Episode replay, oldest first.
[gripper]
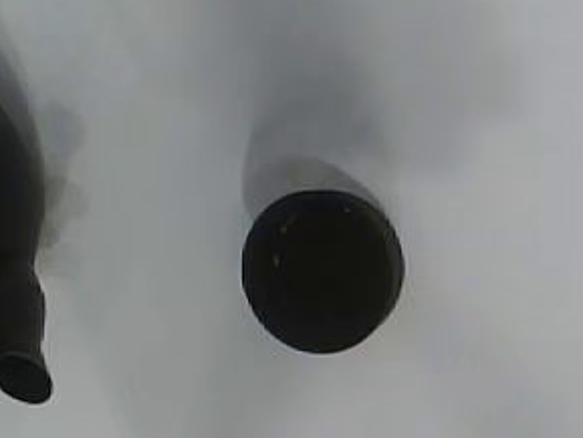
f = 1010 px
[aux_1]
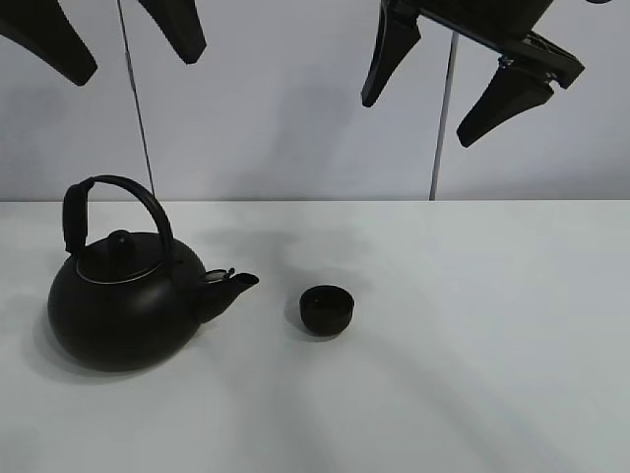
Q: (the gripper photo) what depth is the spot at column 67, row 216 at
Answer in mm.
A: approx. 366 mm
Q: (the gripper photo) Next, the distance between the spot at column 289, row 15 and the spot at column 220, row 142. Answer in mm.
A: approx. 49 mm
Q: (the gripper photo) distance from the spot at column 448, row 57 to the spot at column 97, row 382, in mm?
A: approx. 173 mm
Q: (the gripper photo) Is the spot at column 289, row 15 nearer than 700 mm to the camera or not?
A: yes
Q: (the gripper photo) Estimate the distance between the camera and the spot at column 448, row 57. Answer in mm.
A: approx. 317 mm
